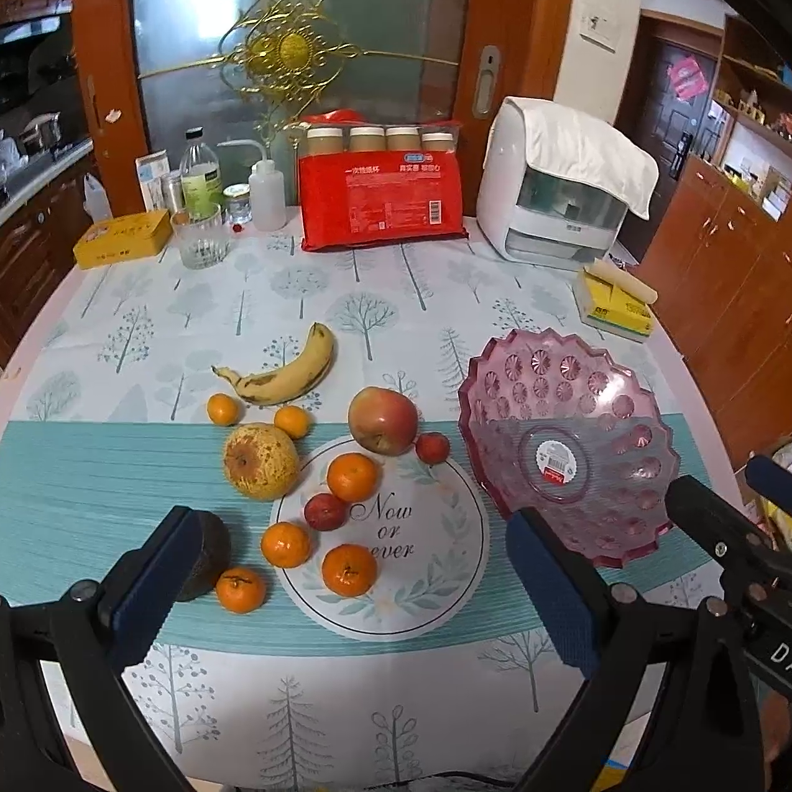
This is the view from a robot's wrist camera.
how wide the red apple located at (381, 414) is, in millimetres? About 65 mm, judging by the image.
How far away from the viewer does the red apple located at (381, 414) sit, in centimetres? Approximately 34.3 cm.
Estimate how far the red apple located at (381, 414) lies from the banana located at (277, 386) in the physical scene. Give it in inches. Somewhere around 4.7 in.
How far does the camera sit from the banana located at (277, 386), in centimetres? It's about 39.3 cm away.
